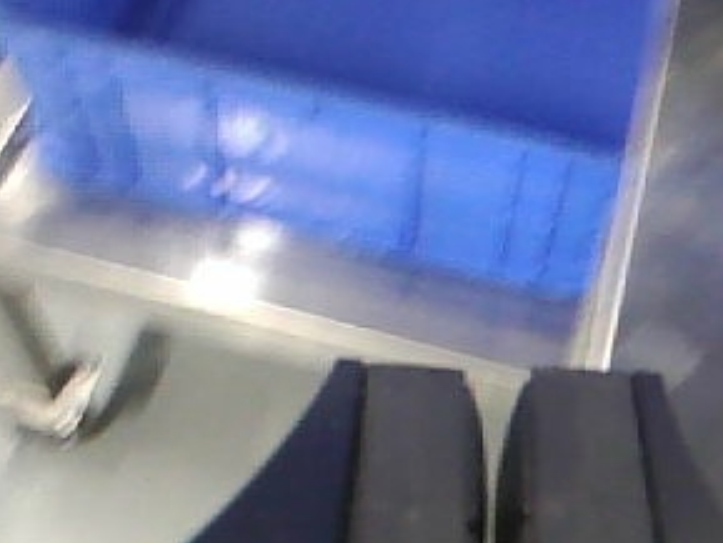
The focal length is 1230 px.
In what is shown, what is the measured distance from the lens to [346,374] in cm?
11.6

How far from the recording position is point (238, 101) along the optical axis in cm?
76.0

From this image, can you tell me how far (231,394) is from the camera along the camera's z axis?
127.9 cm

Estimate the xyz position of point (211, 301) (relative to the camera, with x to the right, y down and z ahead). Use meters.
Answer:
(-0.102, 0.020, 0.861)

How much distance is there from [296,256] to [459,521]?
2.577 ft

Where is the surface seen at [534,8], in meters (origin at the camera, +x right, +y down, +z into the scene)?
(0.137, -0.210, 0.974)

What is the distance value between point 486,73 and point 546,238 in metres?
0.185

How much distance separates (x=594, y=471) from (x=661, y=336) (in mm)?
292

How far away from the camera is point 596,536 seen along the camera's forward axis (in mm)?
94

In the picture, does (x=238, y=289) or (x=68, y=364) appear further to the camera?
(x=68, y=364)

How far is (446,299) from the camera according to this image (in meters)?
0.866

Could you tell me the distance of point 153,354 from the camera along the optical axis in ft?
4.259

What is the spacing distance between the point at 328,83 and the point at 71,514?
1.720ft

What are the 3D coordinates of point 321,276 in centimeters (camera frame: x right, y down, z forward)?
(-2.8, 0.3, 87.1)

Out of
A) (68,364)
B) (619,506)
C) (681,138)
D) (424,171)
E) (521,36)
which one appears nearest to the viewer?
(619,506)

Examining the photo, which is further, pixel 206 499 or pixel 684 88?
pixel 206 499

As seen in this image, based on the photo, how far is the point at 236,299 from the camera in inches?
33.90

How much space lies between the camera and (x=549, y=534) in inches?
3.72

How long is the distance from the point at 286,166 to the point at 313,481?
0.721m

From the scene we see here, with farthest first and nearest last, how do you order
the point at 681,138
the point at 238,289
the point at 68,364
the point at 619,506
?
the point at 68,364
the point at 238,289
the point at 681,138
the point at 619,506

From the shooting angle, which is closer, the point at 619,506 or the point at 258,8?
the point at 619,506

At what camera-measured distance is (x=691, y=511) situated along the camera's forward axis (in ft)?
0.319

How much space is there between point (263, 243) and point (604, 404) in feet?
2.558
